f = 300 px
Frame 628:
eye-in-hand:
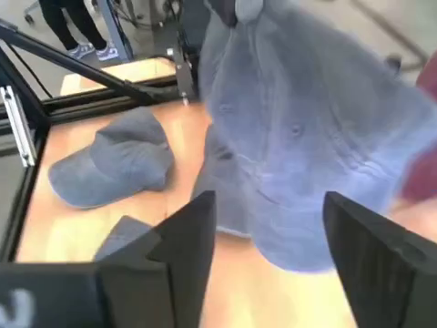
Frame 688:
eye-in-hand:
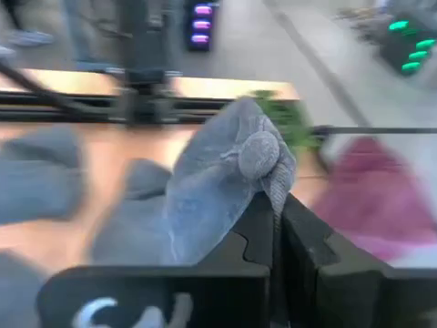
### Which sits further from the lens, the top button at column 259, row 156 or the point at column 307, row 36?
point at column 307, row 36

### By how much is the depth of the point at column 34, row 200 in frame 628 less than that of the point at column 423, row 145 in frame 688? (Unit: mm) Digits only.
1748

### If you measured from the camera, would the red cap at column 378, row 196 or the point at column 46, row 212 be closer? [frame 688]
red cap at column 378, row 196

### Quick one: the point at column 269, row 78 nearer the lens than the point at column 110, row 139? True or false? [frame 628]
True.

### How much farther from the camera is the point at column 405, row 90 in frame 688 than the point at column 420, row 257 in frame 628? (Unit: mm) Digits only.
2838

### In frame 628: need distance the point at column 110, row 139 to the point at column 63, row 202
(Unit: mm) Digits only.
138

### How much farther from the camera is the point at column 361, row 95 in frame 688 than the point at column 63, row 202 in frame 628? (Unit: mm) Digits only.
2176

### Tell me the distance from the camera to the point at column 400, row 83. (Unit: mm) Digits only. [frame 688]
2993

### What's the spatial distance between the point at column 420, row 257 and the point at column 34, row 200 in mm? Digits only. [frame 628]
611

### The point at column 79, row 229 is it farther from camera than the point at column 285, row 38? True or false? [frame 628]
True.

